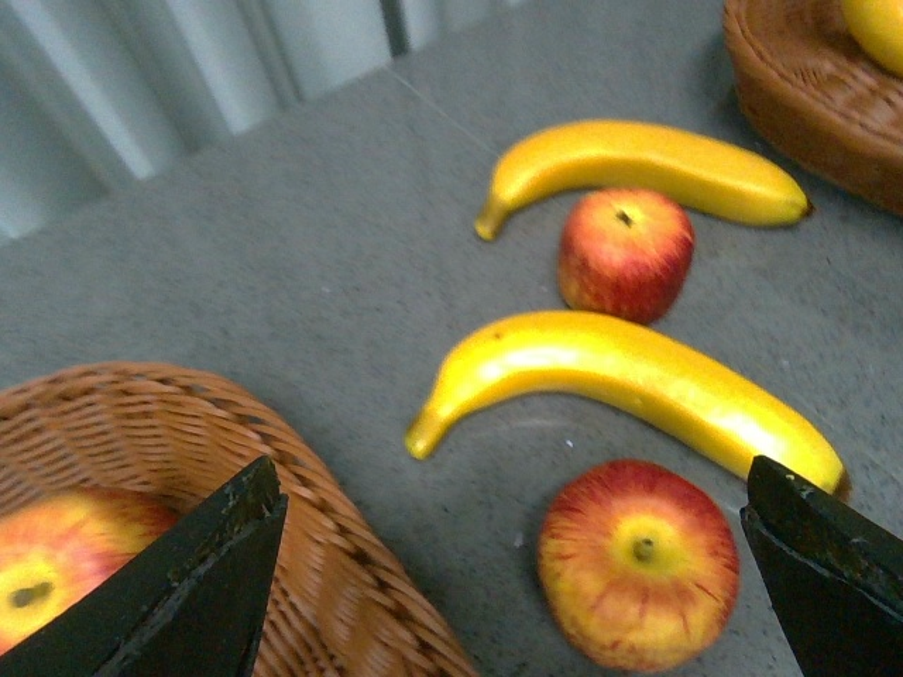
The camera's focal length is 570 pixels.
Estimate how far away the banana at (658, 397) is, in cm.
25.0
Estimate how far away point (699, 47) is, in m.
0.443
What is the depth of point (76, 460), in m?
0.255
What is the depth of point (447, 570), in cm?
24.7
